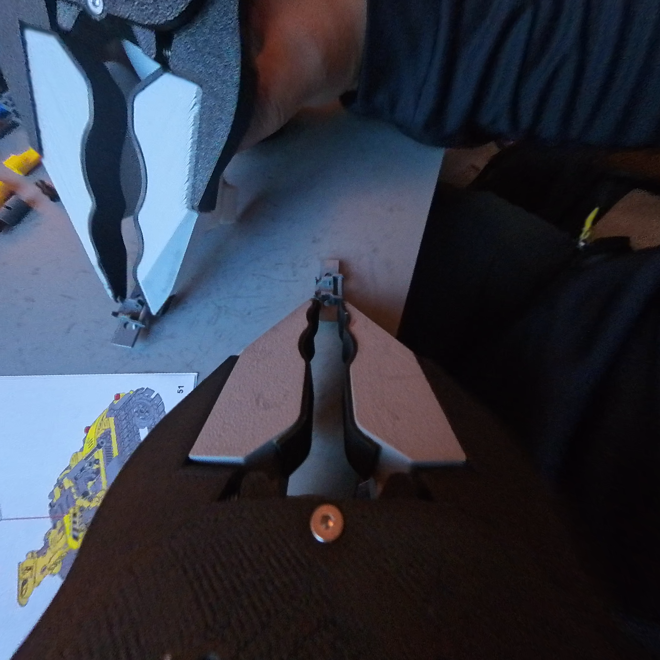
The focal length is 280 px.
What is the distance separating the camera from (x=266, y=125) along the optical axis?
0.424 ft

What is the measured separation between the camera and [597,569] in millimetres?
112

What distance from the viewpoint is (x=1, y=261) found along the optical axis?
159 mm

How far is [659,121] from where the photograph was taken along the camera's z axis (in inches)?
6.21

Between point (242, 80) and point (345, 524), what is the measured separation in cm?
12.9

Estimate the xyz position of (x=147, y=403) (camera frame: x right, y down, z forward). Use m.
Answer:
(-0.093, 0.037, 0.140)

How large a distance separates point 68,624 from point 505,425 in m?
0.179

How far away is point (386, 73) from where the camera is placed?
156 mm

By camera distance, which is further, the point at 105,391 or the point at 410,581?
the point at 105,391

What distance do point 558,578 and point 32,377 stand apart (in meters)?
0.212

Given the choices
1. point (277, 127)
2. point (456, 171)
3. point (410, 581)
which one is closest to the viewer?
point (410, 581)

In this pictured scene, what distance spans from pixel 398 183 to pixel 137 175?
0.153m

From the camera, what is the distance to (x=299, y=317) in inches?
4.55

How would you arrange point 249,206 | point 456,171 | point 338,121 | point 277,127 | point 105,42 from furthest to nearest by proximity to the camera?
1. point 456,171
2. point 338,121
3. point 249,206
4. point 277,127
5. point 105,42

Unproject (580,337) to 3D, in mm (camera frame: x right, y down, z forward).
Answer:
(134, 4, 148)

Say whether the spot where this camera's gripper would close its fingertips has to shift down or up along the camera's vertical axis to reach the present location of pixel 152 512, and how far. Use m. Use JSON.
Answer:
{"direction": "down", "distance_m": 0.051}

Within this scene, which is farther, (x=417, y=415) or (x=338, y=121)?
(x=338, y=121)

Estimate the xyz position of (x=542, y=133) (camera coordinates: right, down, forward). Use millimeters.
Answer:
(139, -128, 181)

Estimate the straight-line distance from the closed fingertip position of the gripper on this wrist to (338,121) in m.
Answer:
0.146

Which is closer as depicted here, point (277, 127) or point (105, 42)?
point (105, 42)

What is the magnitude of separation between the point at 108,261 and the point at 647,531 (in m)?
0.249

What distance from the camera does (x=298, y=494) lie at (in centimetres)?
13.2

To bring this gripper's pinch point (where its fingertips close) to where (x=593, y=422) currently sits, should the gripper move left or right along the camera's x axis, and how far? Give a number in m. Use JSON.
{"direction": "right", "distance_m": 0.114}

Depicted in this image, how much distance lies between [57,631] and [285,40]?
0.620 feet

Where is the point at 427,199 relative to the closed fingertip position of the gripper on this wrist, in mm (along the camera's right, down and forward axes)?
(65, -72, 32)

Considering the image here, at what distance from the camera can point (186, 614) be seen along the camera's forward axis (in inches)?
1.57

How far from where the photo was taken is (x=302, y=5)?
12.0 centimetres
